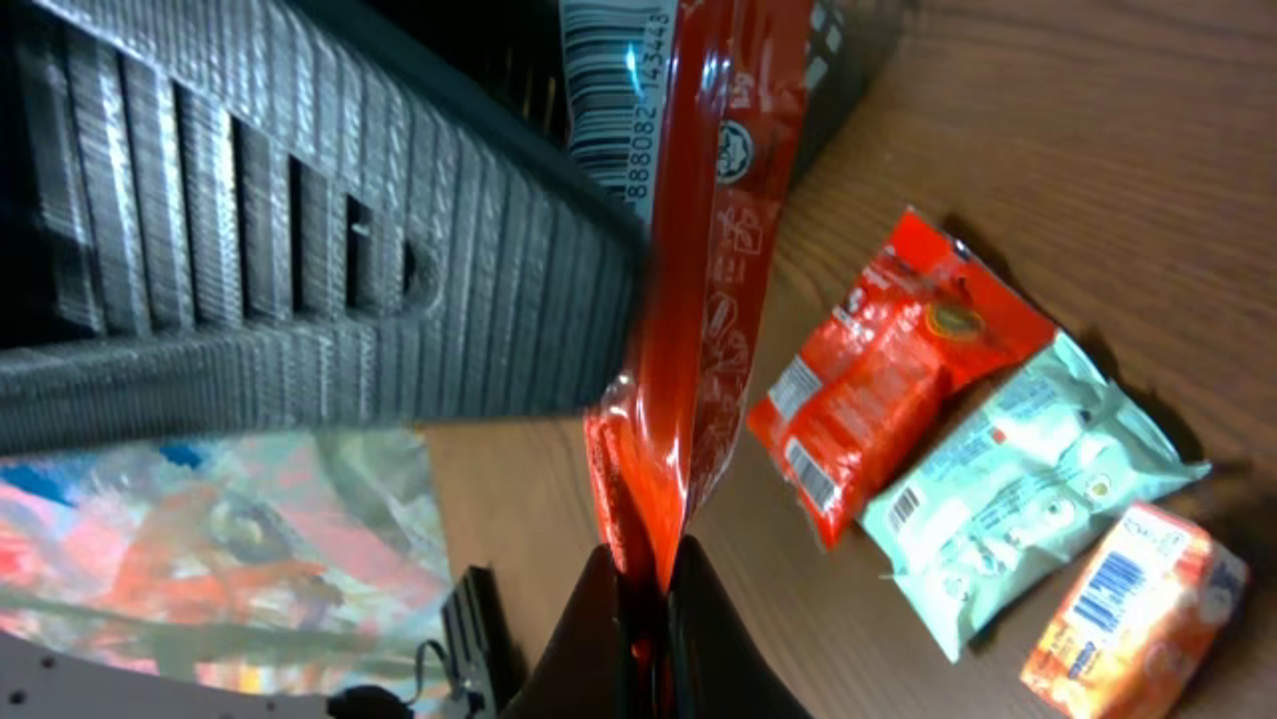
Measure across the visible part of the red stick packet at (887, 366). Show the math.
True size: about 15.2 cm
Edge pixels: (782, 472), (985, 268)
Apparent size = sqrt((985 - 782)^2 + (472 - 268)^2) = 288 px
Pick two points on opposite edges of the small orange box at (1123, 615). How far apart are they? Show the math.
True size: about 4.5 cm
Edge pixels: (1078, 586), (1197, 663)
Apparent size = sqrt((1197 - 1078)^2 + (663 - 586)^2) = 142 px
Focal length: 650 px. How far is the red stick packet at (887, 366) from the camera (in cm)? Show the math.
Depth = focal length * true size / apparent size = 650 * 15.2 / 288 = 34.3 cm
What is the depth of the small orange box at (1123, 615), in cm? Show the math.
Depth = focal length * true size / apparent size = 650 * 4.5 / 142 = 20.6 cm
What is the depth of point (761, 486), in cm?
41.3
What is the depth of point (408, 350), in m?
0.050
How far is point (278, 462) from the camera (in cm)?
90.6
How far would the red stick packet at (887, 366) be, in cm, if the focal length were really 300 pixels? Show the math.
Depth = focal length * true size / apparent size = 300 * 15.2 / 288 = 15.8 cm
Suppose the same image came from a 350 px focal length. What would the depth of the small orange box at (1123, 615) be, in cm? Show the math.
Depth = focal length * true size / apparent size = 350 * 4.5 / 142 = 11.1 cm
